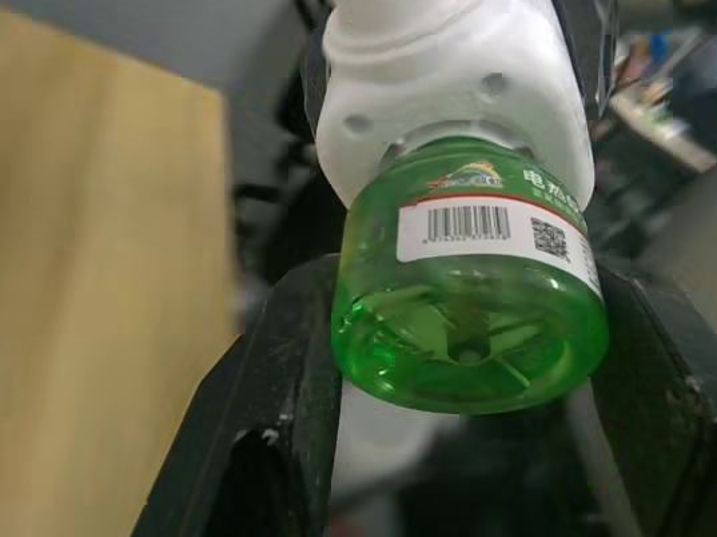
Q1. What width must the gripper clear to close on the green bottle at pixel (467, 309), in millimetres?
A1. 36

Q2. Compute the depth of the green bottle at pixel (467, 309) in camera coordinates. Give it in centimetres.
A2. 6.9

